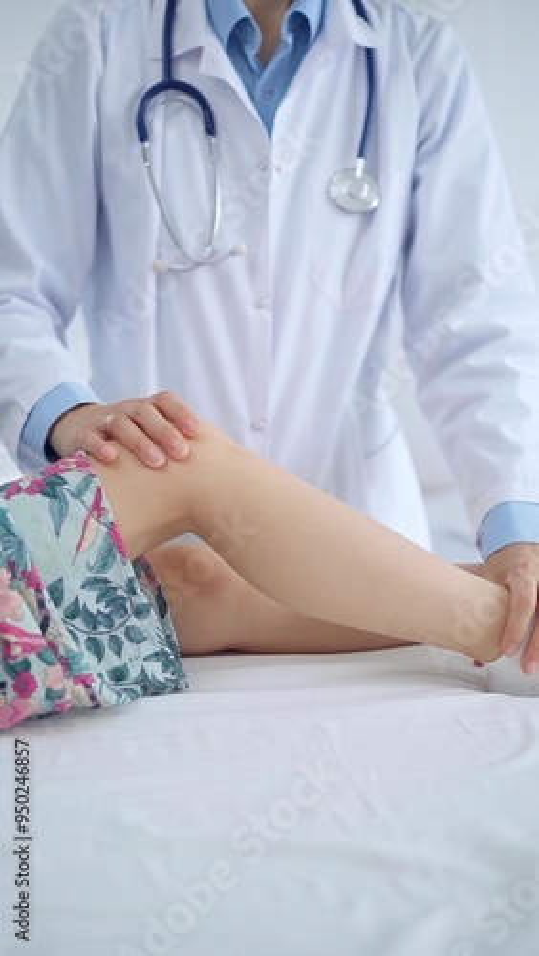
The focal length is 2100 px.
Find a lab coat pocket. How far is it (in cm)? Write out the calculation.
Position in the image: (358, 245)
Edges: (331, 304), (394, 171)
Size in the image = sqrt((394 - 331)^2 + (304 - 171)^2) = 147 px
Physical size: about 17.7 cm
Depth = focal length * physical size / size in the image = 2100 * 17.7 / 147 = 252.9 cm
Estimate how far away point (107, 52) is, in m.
2.523
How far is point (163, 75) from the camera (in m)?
2.515
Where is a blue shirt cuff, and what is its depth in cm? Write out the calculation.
Position in the image: (52, 415)
Edges: (27, 446), (79, 385)
Size in the image = sqrt((79 - 27)^2 + (446 - 385)^2) = 80 px
Physical size: about 8.8 cm
Depth = focal length * physical size / size in the image = 2100 * 8.8 / 80 = 231.0 cm
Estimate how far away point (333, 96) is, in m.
2.536
